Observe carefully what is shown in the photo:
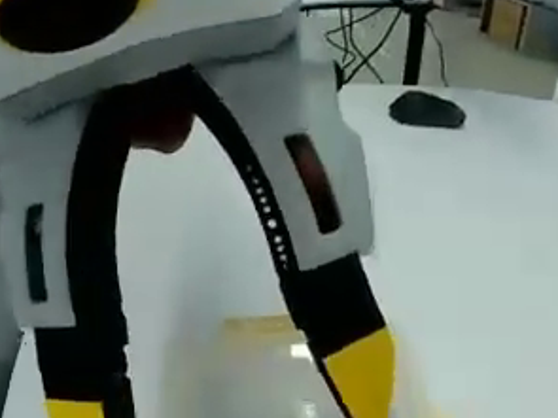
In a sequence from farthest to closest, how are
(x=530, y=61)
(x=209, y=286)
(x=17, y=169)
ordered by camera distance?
(x=530, y=61) → (x=209, y=286) → (x=17, y=169)

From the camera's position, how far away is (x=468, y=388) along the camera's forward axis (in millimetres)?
207

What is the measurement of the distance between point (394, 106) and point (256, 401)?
0.415 m

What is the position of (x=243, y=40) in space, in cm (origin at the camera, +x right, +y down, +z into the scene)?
(-0.9, -3.9, 8.6)

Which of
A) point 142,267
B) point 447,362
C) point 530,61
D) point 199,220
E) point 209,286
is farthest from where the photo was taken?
point 530,61

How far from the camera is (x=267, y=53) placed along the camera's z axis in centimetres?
9.6

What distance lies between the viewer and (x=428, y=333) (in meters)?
0.244

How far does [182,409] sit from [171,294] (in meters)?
0.097

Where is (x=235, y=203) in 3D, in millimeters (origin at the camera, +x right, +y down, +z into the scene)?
(-41, -6, 376)

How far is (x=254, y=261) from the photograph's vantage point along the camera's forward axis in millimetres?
312

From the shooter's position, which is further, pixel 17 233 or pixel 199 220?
pixel 199 220

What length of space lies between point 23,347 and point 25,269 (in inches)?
9.31

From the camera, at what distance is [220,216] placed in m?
0.363

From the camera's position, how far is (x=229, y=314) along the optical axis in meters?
0.272

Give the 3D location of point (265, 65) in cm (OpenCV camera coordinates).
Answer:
(-0.4, -3.6, 9.6)

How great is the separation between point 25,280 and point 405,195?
334 millimetres

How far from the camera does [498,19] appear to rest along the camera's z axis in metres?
3.812

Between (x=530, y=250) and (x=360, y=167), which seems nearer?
(x=360, y=167)

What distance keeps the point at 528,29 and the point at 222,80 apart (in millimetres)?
4808

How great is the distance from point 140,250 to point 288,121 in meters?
0.276

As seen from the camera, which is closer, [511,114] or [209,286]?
[209,286]

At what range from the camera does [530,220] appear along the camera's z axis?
13.10 inches

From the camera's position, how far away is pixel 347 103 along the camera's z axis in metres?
0.556
